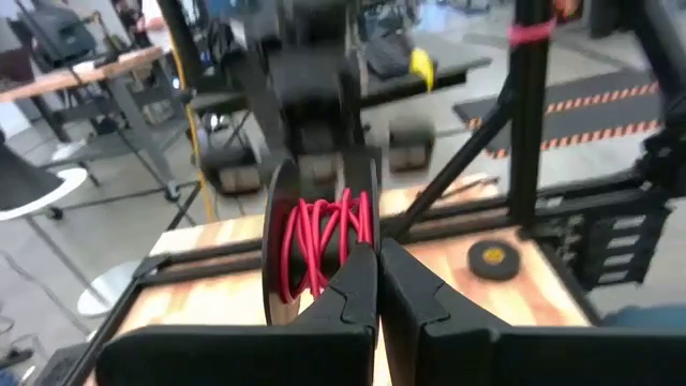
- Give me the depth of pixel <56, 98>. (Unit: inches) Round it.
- 116 inches.
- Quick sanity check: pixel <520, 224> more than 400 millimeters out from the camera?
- Yes.
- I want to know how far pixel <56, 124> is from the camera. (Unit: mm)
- 2959 millimeters.
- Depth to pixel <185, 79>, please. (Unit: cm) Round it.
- 92 centimeters.
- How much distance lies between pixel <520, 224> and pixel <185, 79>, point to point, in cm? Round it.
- 87 centimeters.
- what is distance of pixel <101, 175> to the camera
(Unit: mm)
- 3364 millimeters.
